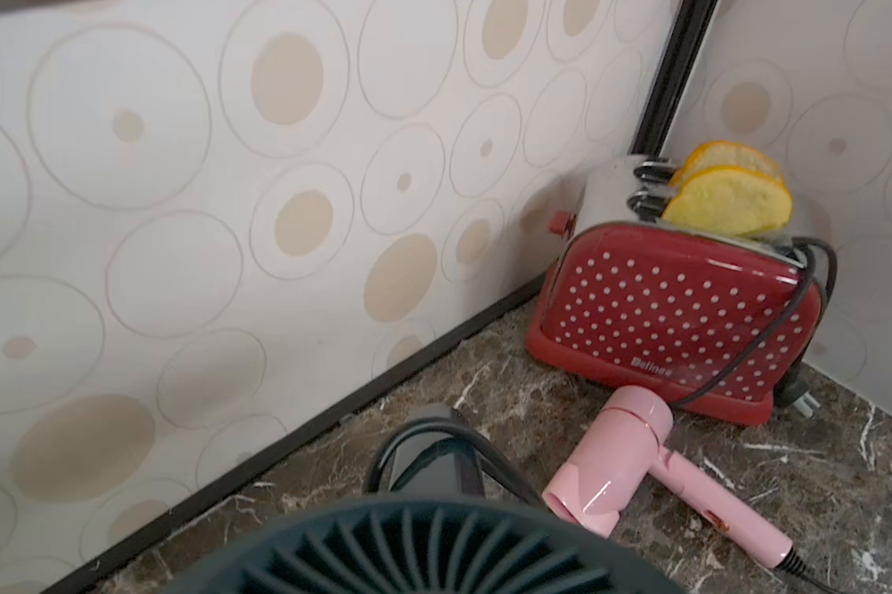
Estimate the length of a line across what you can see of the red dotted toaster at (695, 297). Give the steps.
Physical size ≈ 24.9 cm
Endpoints: (563, 248), (809, 340)
Apparent size = √((809 − 563)² + (340 − 248)²) = 263 px
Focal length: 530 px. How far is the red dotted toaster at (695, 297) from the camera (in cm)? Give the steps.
Depth = focal length × physical size ÷ apparent size = 530 × 24.9 ÷ 263 = 50.2 cm
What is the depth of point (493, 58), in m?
0.494
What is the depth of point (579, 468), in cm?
49.6
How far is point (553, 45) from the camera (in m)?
0.536
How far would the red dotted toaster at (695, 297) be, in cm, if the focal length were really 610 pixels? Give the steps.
Depth = focal length × physical size ÷ apparent size = 610 × 24.9 ÷ 263 = 57.8 cm
